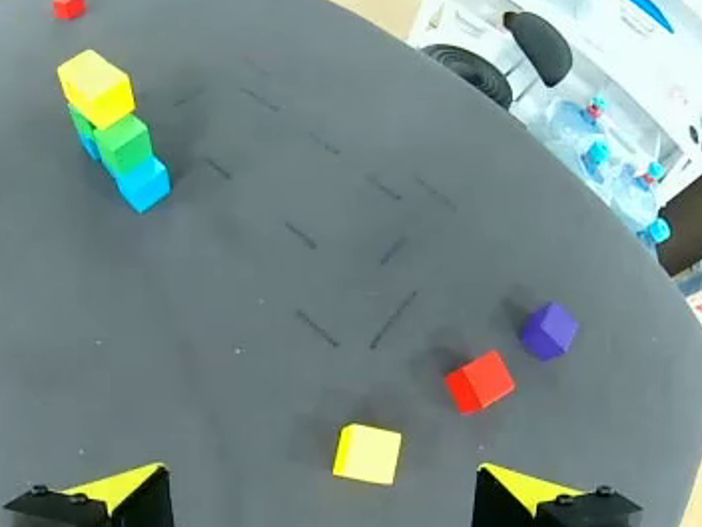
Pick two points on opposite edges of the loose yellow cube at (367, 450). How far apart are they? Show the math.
Real span ≈ 3.3 cm
Endpoints: (362, 482), (372, 425)
Span in pixels = √((372 - 362)² + (482 - 425)²) = 58 px
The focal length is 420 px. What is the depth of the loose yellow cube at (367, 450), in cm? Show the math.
Depth = focal length · real span / span in pixels = 420 · 3.3 / 58 = 23.9 cm
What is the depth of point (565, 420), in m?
0.297
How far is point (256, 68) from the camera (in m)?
0.355
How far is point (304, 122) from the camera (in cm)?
34.0
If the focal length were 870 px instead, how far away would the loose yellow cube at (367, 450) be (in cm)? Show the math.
Depth = focal length · real span / span in pixels = 870 · 3.3 / 58 = 49.5 cm
